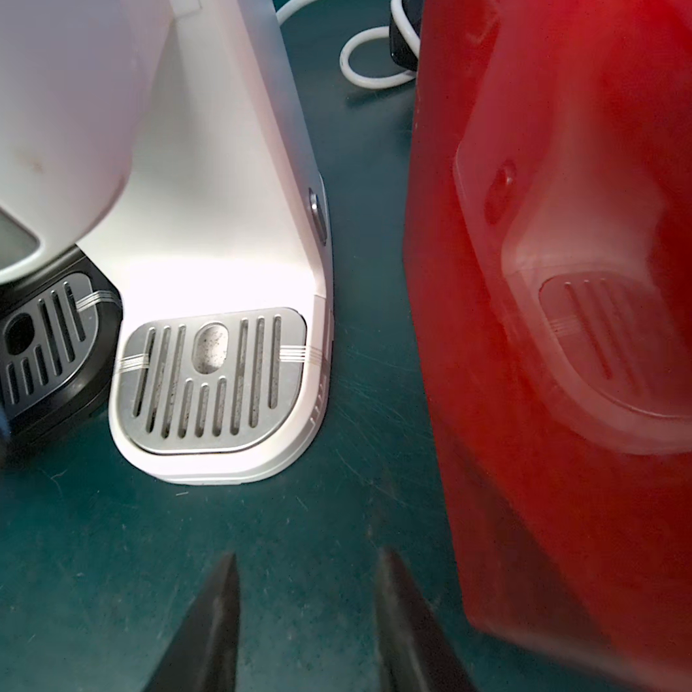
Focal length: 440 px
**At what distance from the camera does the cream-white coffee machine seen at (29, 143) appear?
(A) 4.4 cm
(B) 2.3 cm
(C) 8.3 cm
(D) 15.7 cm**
(C) 8.3 cm

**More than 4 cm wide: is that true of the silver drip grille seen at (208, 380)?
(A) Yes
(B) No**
(A) Yes

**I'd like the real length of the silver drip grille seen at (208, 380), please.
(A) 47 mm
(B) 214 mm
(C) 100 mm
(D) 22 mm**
(C) 100 mm

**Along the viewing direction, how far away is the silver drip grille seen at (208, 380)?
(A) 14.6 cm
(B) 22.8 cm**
(B) 22.8 cm

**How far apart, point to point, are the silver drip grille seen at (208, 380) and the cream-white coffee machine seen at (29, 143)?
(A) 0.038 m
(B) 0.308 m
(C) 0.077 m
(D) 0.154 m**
(D) 0.154 m

